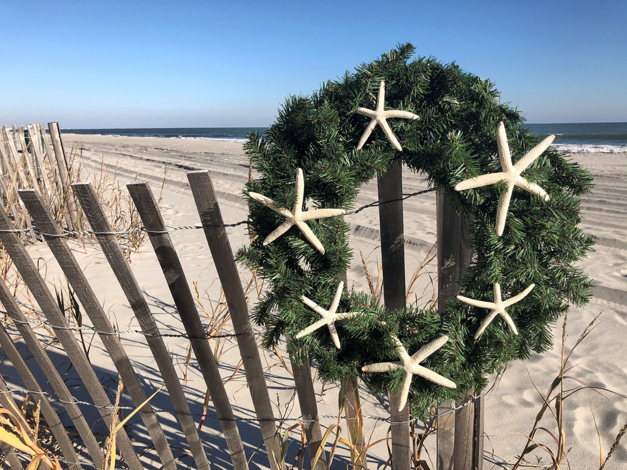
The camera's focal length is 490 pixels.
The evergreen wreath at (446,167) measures 24.2 inches across.
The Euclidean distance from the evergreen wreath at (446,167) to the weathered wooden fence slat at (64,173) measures 125.0 inches.
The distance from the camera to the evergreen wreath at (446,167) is 34.6 inches.
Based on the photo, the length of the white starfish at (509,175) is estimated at 7.5 inches.
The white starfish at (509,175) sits 33.2 inches from the camera.
